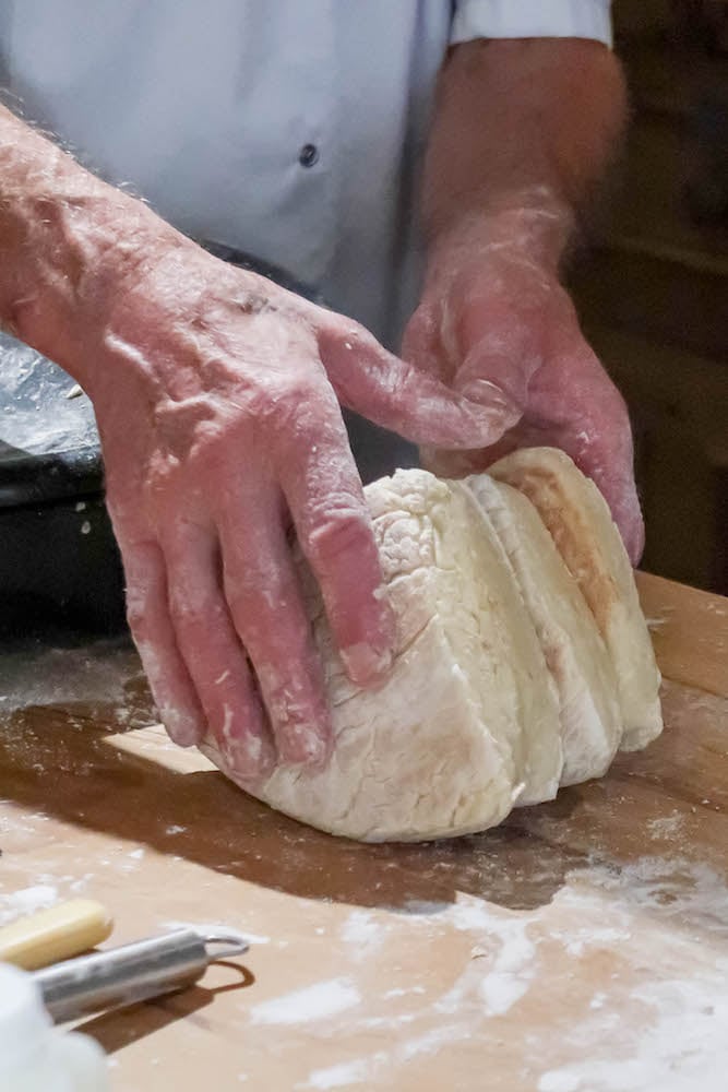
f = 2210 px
In the real world, how wide is the metal kitchen tool seen at (133, 972)? Reply in plain English.
Answer: Somewhere near 1.8 centimetres.
please estimate depth for the metal kitchen tool seen at (133, 972)
Reply in plain English.
Answer: Estimated at 68.3 centimetres.
